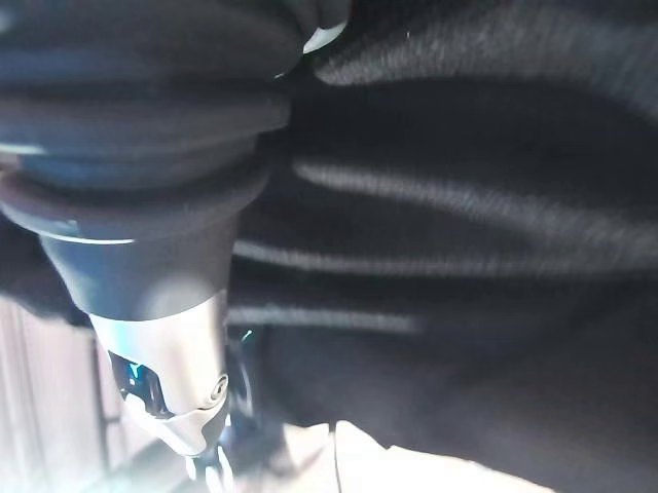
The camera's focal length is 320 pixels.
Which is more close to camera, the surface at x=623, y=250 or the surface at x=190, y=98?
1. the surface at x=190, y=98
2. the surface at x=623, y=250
1.
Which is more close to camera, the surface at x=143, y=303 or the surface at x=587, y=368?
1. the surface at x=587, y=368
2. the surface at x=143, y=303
2.
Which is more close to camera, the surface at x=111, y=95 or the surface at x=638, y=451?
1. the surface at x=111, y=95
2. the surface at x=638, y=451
1.
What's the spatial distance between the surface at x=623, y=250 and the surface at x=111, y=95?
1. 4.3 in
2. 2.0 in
1.
